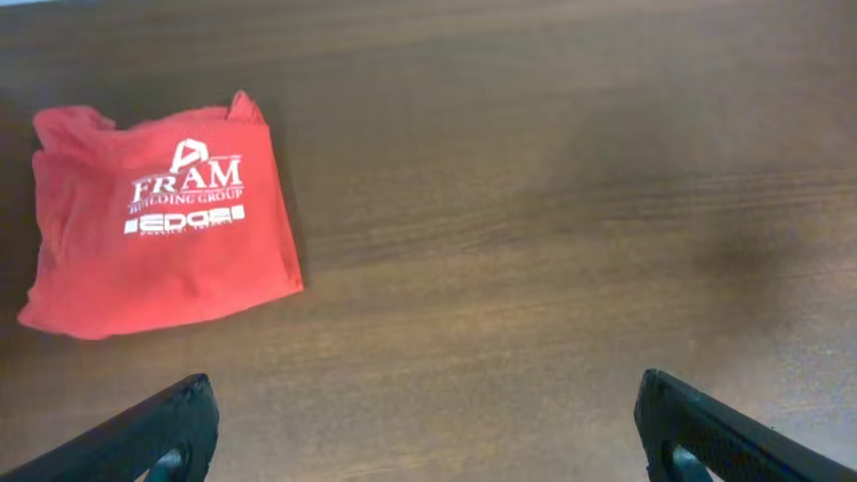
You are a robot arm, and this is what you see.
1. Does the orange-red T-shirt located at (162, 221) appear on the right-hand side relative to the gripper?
no
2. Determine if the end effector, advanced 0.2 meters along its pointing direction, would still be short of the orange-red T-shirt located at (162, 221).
yes
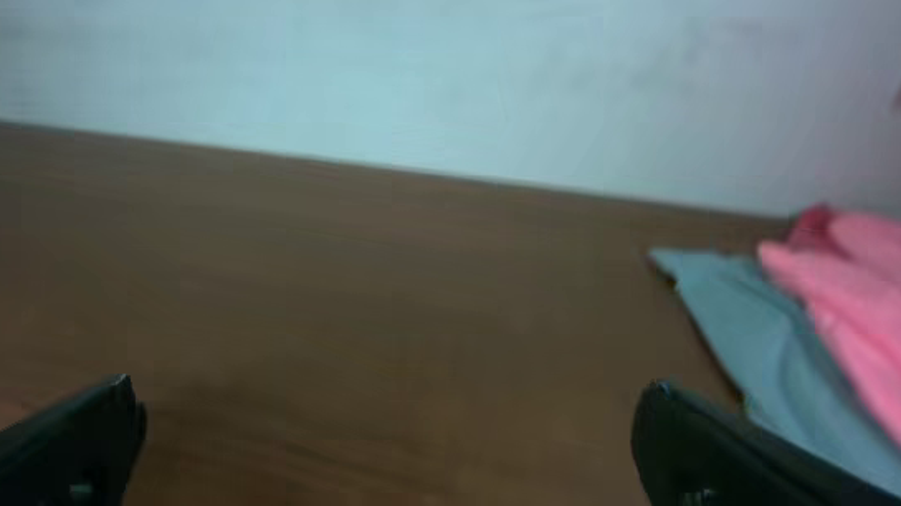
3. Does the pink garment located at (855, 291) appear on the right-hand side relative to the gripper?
yes
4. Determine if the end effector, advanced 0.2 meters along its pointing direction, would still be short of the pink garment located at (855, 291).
yes
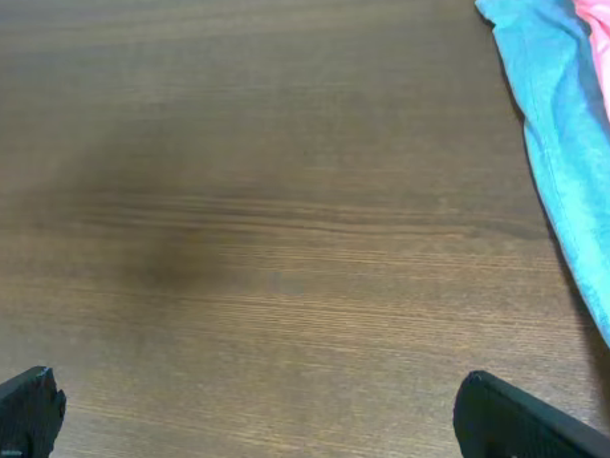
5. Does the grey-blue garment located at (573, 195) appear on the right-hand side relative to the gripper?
yes
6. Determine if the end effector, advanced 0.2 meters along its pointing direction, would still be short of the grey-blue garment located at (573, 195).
yes
